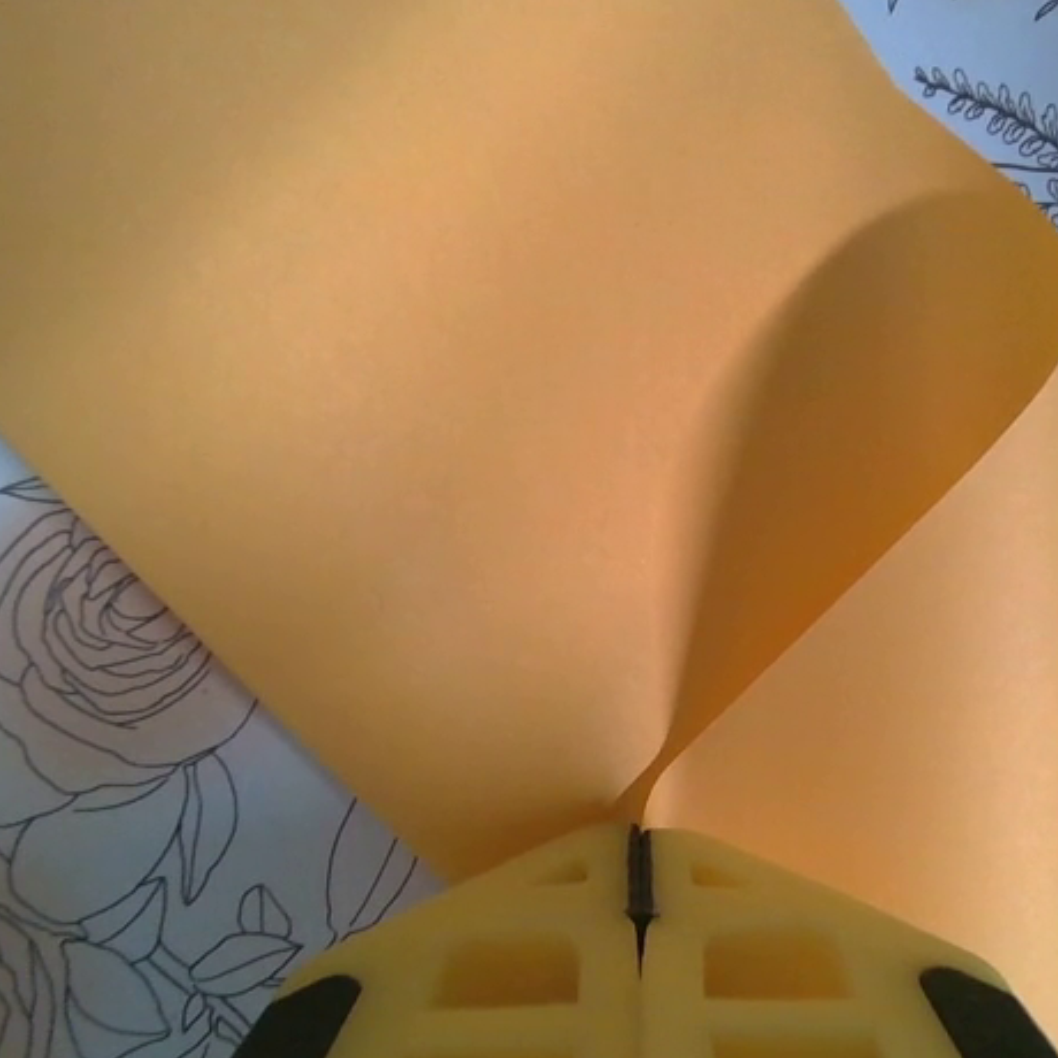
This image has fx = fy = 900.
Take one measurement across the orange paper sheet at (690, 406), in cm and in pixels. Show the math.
Physical size ≈ 10.0 cm
Edge pixels: (332, 765), (956, 141)
Size in the image = √((956 − 332)² + (765 − 141)²) = 882 px
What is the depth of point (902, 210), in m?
0.104
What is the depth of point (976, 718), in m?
0.101
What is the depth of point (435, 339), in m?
0.088
